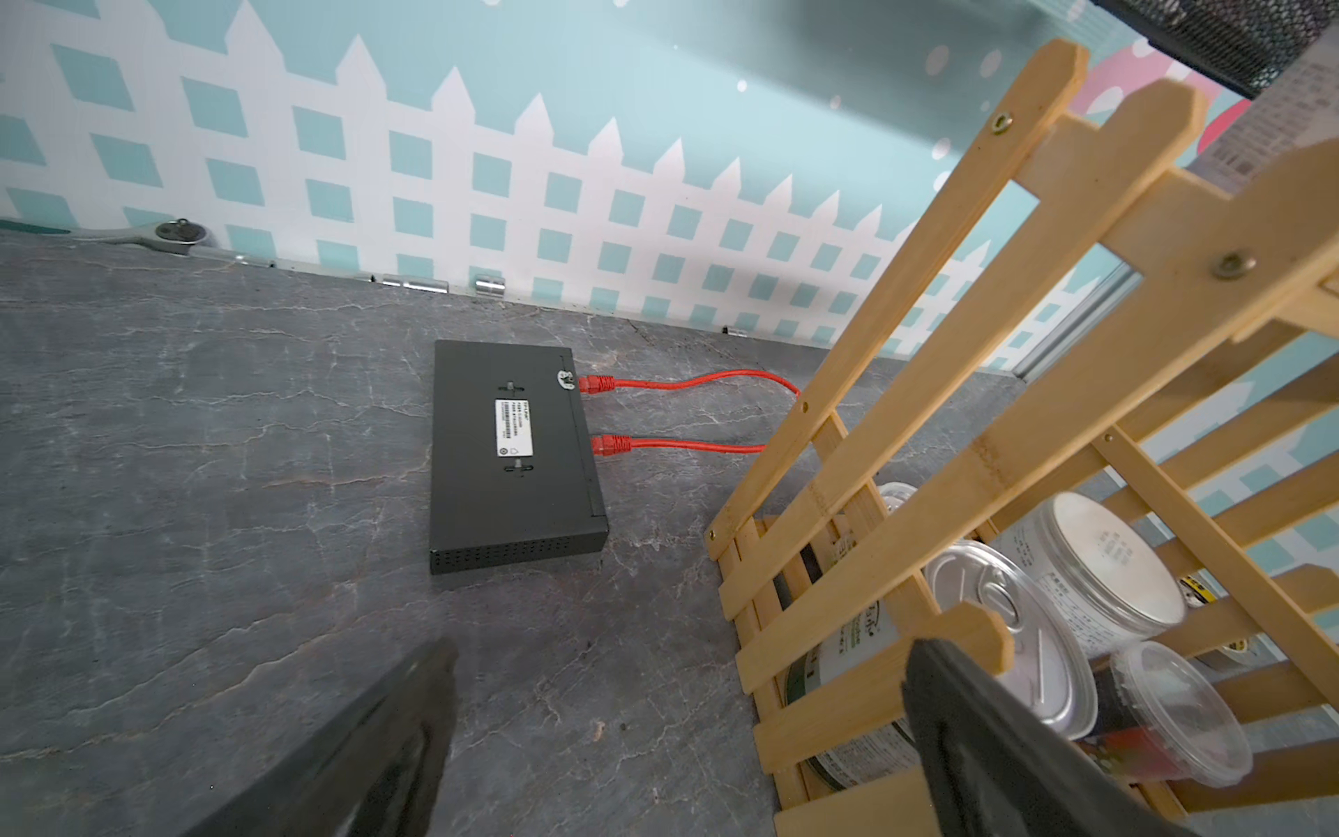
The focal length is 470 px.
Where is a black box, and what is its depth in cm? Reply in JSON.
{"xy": [518, 503], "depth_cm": 27.7}
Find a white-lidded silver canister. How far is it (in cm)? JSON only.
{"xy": [1048, 678], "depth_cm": 18.4}
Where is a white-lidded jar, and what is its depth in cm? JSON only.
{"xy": [1104, 577], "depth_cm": 26.2}
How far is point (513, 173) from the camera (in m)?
0.396
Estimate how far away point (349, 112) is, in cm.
34.0
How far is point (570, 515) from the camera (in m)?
0.285
